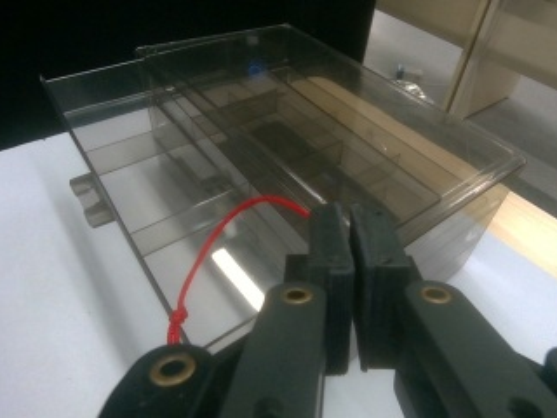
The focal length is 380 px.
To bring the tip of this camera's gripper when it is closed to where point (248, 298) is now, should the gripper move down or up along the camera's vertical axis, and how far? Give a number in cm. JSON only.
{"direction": "down", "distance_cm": 5.1}

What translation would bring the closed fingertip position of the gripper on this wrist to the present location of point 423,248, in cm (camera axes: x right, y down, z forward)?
(5.3, 1.1, 6.8)

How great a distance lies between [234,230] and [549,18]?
4.612 ft

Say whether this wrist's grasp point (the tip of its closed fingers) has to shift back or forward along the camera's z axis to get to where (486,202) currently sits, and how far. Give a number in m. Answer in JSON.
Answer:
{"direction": "forward", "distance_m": 0.089}

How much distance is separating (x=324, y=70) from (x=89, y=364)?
26.7 centimetres

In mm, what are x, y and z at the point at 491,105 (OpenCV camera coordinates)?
(1035, -503, 1745)

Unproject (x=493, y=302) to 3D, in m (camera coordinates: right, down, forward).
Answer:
(0.152, 0.066, 0.254)

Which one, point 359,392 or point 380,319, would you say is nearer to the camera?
point 380,319

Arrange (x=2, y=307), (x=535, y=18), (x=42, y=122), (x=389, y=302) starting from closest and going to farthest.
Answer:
1. (x=389, y=302)
2. (x=2, y=307)
3. (x=42, y=122)
4. (x=535, y=18)

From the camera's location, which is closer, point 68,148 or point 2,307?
point 2,307

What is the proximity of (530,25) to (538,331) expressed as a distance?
1.365 metres

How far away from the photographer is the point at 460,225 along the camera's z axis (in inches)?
7.64

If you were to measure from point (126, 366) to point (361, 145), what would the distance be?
0.737 ft

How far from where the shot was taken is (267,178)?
0.668ft

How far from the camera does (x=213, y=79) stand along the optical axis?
31.9 cm

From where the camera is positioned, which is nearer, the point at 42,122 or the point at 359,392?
the point at 359,392

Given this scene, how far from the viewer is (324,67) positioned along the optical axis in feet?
1.027

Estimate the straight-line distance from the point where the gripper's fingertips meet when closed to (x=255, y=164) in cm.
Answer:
11.0

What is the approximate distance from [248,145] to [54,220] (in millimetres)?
181

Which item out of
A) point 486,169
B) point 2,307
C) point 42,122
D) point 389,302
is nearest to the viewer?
point 389,302

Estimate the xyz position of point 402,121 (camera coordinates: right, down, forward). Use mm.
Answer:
(90, -63, 266)

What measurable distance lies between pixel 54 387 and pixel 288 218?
15.8 cm

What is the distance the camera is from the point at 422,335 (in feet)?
0.201

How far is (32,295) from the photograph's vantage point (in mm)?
255

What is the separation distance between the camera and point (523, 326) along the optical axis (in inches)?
9.47

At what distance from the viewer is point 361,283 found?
7.9cm

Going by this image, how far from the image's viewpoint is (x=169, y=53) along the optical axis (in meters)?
0.287
